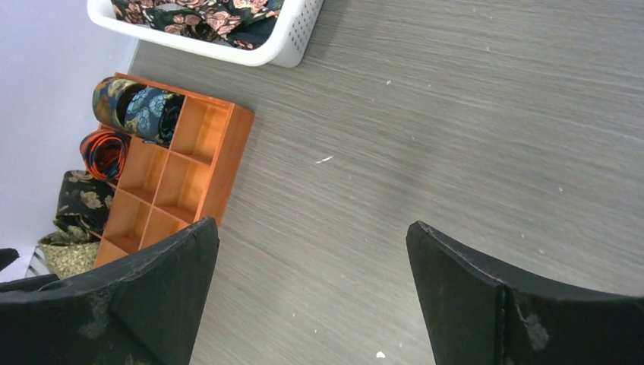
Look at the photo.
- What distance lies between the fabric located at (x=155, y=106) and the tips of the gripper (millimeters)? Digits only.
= 397
